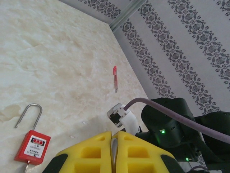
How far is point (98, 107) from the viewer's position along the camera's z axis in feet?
1.371

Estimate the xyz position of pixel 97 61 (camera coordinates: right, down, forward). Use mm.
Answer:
(-59, -101, 538)

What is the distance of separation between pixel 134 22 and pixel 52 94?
652 millimetres

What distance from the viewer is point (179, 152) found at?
0.238 meters

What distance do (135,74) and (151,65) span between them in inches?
4.03

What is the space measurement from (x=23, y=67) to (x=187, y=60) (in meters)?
0.652

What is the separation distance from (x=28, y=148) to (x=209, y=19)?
0.765 m

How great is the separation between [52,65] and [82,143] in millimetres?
341

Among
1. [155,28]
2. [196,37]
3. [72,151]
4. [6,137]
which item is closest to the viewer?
[72,151]

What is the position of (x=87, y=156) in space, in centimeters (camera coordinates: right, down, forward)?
(-1.2, 3.4, 6.9)

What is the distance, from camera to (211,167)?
8.16 inches

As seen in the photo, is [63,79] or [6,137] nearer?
[6,137]

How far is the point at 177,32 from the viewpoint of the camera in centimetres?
66.9

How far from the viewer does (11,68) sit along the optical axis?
288mm

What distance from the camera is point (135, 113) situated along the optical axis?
0.555 meters

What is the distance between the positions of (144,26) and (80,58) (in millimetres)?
464

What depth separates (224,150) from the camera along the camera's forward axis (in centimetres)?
19.8

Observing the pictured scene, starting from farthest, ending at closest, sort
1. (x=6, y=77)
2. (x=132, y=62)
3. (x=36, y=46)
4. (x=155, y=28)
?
(x=132, y=62) → (x=155, y=28) → (x=36, y=46) → (x=6, y=77)

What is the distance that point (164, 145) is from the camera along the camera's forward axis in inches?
8.86

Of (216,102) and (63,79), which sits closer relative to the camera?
(63,79)

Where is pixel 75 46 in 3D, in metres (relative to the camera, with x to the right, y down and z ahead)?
(-0.127, -0.140, 0.484)

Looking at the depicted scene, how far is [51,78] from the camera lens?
348 millimetres

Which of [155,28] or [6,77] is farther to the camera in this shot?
[155,28]
